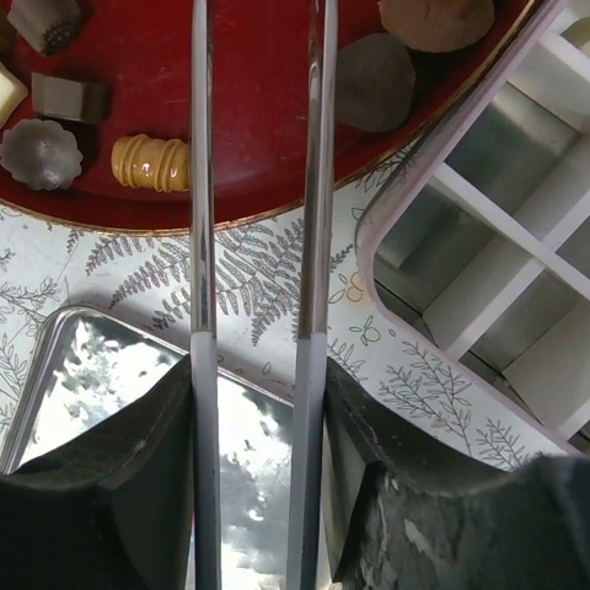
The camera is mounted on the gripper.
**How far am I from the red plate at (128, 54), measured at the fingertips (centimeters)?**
13.6

